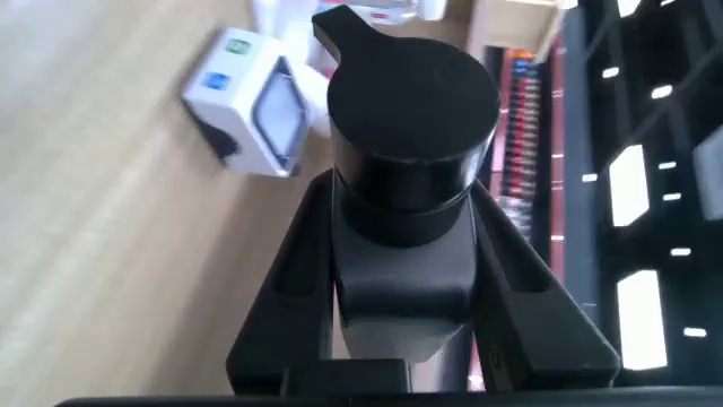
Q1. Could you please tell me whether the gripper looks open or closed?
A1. Partly open, around a dark object

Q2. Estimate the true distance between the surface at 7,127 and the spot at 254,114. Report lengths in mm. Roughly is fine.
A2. 163 mm

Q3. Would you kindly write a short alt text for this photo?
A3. A close-up of black gripper parts around a dark, round-topped object, with a blurry indoor scene behind.

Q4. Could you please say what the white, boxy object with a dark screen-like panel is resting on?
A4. It is resting on the light brown, wood-like surface.

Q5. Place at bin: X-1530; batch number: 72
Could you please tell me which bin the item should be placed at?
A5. The item should be placed at bin X-1530.

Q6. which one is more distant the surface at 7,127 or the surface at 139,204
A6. The surface at 139,204

